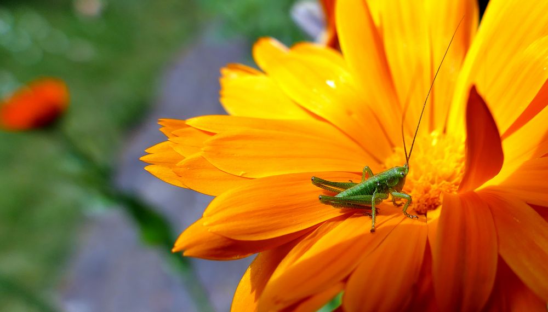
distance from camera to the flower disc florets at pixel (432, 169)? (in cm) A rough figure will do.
~11 centimetres
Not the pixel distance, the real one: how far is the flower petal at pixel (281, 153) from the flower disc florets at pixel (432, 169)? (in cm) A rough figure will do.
~2 centimetres
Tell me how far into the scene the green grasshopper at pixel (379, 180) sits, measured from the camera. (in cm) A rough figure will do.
~10 centimetres
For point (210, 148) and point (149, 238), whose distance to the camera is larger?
point (149, 238)
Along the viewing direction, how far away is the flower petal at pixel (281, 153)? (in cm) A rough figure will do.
~10 centimetres
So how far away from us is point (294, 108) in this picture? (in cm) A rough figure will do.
~11 centimetres
